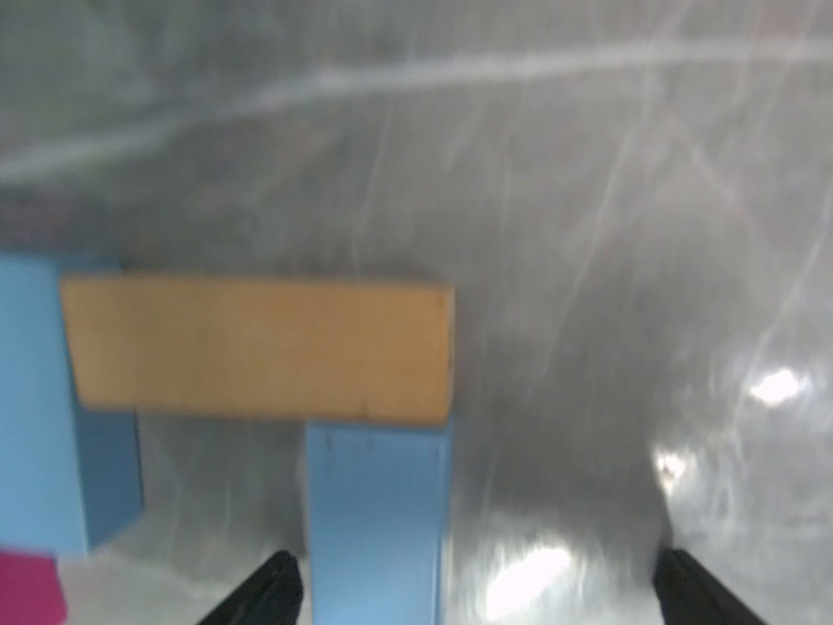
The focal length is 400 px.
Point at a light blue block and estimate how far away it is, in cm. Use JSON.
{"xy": [43, 460], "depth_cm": 8.5}
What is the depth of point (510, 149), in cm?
8.1
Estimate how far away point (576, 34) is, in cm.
7.6
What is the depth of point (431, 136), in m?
0.081
